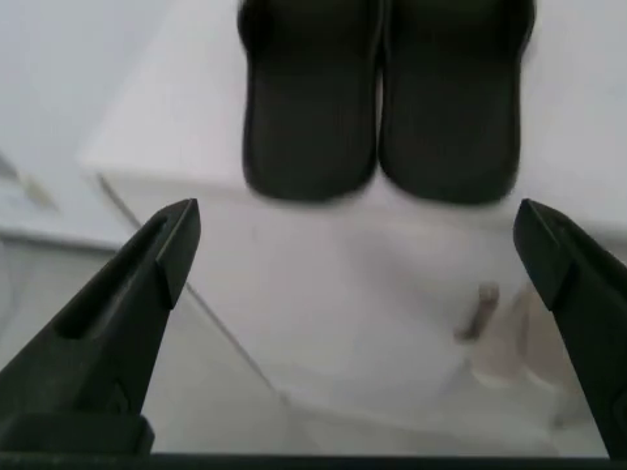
| greater camera distance (the black slippers at 438,111, the surface at 521,358) | the surface at 521,358 |
| greater camera distance (the surface at 321,432, the surface at 487,145) | the surface at 321,432 |
| greater camera distance (the surface at 369,191, the surface at 179,342) | the surface at 179,342 |
| greater camera distance (the surface at 208,415, the surface at 332,103) | the surface at 208,415 |
